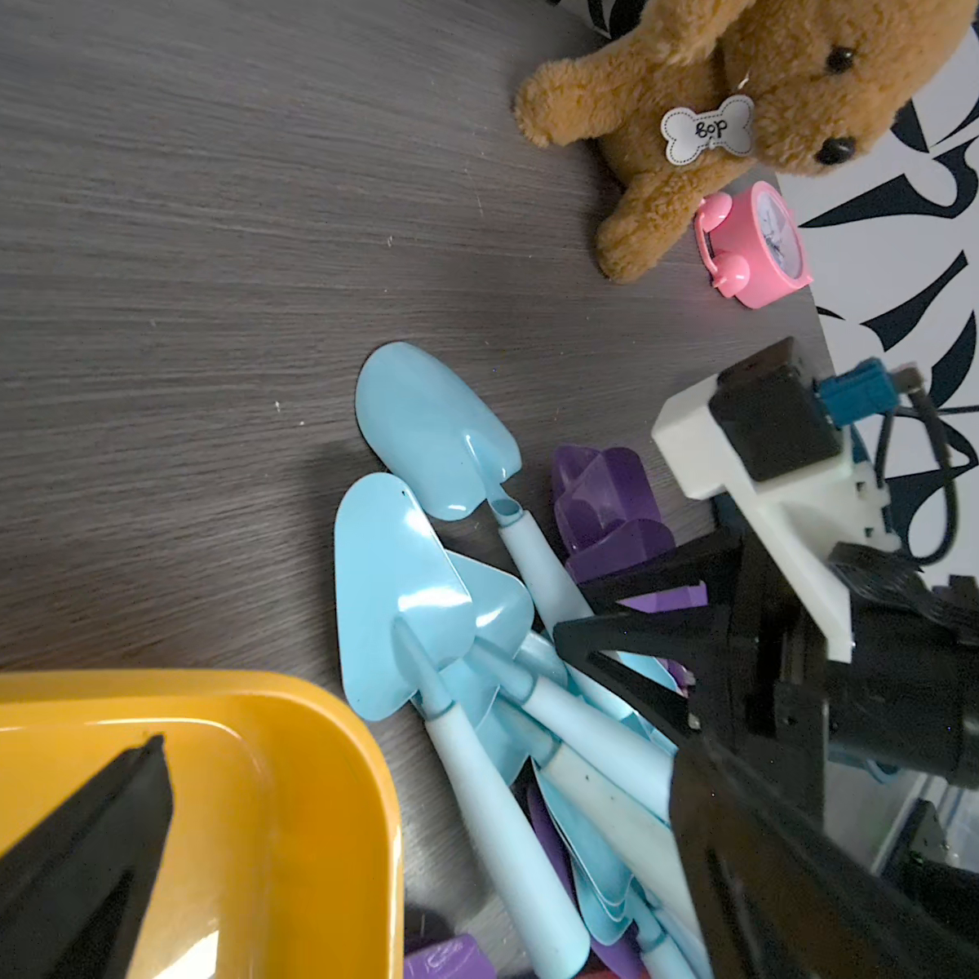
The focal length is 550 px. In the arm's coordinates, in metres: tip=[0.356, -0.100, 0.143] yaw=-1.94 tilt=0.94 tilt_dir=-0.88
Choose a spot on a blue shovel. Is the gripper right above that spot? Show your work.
Blue shovel: at (404, 600)
Going straight down, the gripper lands at: (216, 721)
Offset right in the image ≈ 0.070 m
Offset up in the image ≈ 0.042 m
Image right, in the arm's axes = (cos(yaw), sin(yaw)) = (cos(-1.94), sin(-1.94)) = (-0.361, -0.933)
Image up, in the arm's axes = (-sin(yaw), cos(yaw)) = (0.933, -0.361)
Move = offset right * image right + offset up * image up = 0.070 * (-0.361, -0.933) + 0.042 * (0.933, -0.361) = (0.014, -0.080) m
New position = tip + move = (0.356, -0.100) + (0.014, -0.080) = (0.370, -0.180) m
Length of the move = sqrt(0.014^2 + (-0.080)^2) = 0.081 m
Lined up (within 0.02 m)? 0.081 >= 0.02, so no
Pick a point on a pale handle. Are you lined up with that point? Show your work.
Pale handle: at (551, 929)
Going straight down, the gripper lands at: (216, 721)
Offset right in the image ≈ 0.116 m
Offset up in the image ≈ -0.069 m
Image right, in the arm's axes = (cos(yaw), sin(yaw)) = (cos(-1.94), sin(-1.94)) = (-0.361, -0.933)
Image up, in the arm's axes = (-sin(yaw), cos(yaw)) = (0.933, -0.361)
Move = offset right * image right + offset up * image up = 0.116 * (-0.361, -0.933) + (-0.069) * (0.933, -0.361) = (-0.106, -0.083) m
New position = tip + move = (0.356, -0.100) + (-0.106, -0.083) = (0.250, -0.183) m
Length of the move = sqrt((-0.106)^2 + (-0.083)^2) = 0.135 m
Lined up (within 0.02 m)? 0.135 >= 0.02, so no
